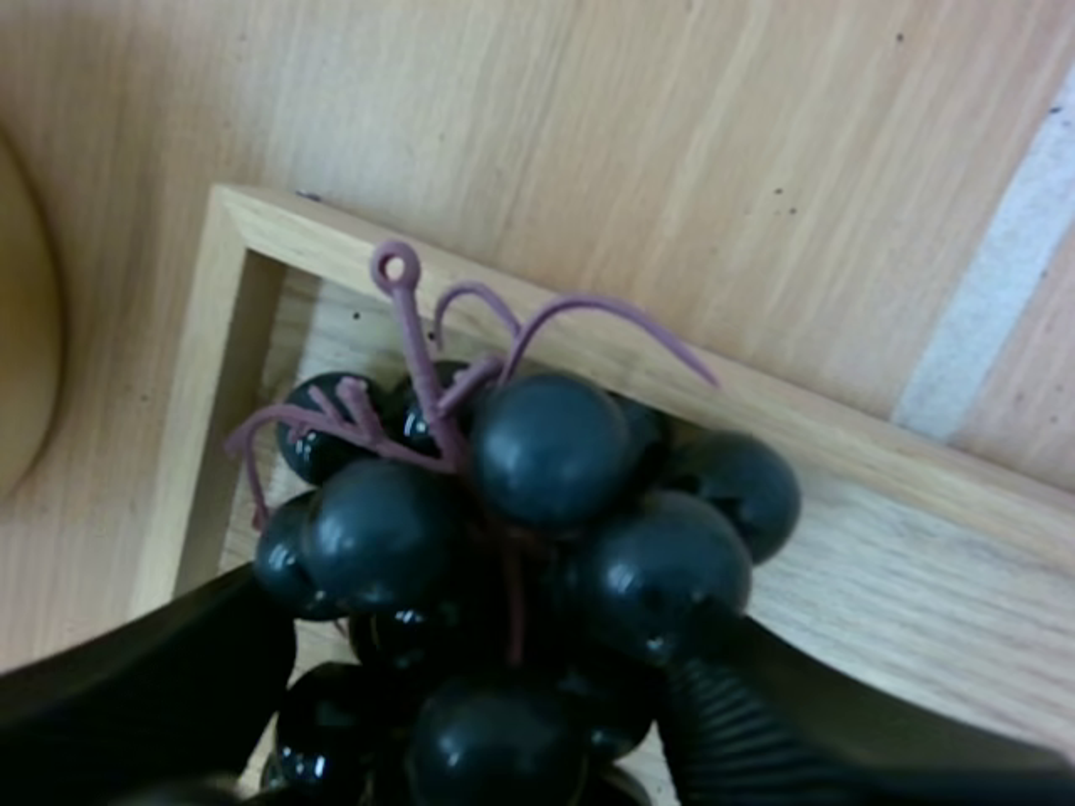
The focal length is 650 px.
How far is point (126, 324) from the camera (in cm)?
14.1
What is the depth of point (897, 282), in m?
0.113
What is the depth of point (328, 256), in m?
0.104
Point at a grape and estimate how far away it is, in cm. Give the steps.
Position in the image: (546, 452)
Edge pixels: (510, 522), (592, 385)
Size in the image = √((592 - 510)² + (522 - 385)²) = 160 px
Real size ≈ 1.9 cm
Distance = focal length × real size / size in the image = 650 × 1.9 / 160 = 7.7 cm
